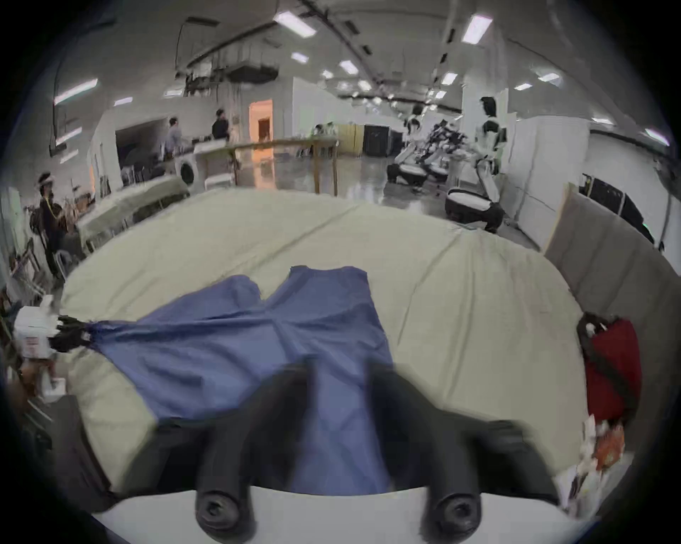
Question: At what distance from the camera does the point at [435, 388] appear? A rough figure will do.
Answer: 236 millimetres

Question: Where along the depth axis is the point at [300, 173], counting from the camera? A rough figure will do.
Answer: 4158 millimetres

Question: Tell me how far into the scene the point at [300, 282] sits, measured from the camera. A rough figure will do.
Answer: 395 millimetres

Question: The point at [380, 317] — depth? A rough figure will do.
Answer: 343 millimetres

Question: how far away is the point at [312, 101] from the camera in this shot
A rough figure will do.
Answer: 5649 millimetres

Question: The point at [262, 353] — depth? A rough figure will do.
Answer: 262 millimetres

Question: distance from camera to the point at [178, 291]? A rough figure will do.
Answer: 352 millimetres

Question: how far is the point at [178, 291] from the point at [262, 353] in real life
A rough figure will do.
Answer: 274 millimetres

